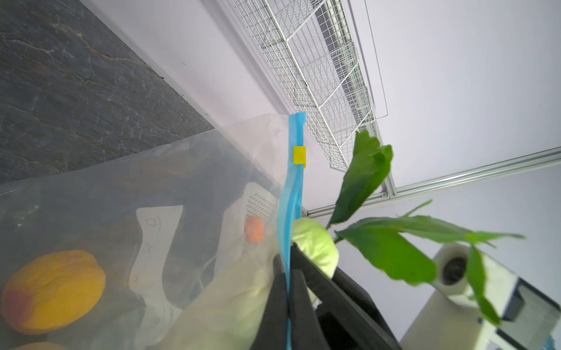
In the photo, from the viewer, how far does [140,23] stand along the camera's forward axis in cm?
40.3

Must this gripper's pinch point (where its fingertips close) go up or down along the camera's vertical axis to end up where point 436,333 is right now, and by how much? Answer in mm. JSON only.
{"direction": "down", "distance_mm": 41}

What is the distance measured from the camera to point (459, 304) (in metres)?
0.114

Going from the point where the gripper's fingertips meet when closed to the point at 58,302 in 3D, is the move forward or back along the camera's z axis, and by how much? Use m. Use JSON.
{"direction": "forward", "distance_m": 0.132}

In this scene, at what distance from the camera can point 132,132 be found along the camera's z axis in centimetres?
35.9

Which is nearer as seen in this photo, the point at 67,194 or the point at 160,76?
the point at 67,194

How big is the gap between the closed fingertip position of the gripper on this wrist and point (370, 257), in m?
0.047

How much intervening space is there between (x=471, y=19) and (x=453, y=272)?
1.638 feet

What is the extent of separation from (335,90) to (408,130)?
0.912 ft

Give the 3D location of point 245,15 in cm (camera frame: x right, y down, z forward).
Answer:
(-7.6, -29.1, 39.1)

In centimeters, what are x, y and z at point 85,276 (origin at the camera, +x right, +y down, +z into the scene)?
(-25.2, 12.4, 24.9)

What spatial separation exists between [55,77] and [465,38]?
734 millimetres

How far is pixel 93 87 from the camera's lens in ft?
1.068

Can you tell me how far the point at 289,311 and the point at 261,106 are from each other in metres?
0.528

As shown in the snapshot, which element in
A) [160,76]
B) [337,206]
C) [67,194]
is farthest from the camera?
[160,76]

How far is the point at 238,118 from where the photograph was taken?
1.901 feet

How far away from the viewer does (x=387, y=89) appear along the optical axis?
0.495 meters

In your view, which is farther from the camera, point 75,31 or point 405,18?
point 405,18

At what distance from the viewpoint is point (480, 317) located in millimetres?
104

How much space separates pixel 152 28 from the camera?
0.409 metres

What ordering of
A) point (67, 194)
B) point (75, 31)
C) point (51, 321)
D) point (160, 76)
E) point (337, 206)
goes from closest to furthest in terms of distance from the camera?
1. point (337, 206)
2. point (51, 321)
3. point (67, 194)
4. point (75, 31)
5. point (160, 76)

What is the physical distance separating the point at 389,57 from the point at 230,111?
0.415 meters

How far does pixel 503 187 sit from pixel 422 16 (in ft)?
2.252

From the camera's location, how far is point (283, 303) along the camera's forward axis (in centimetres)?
7.4

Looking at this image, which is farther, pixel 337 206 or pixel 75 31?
pixel 75 31

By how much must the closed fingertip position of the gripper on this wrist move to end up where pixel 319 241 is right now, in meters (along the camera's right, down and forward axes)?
(0.022, -0.011, 0.027)

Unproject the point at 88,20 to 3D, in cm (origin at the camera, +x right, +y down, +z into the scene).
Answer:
(-34.5, -24.9, 34.7)
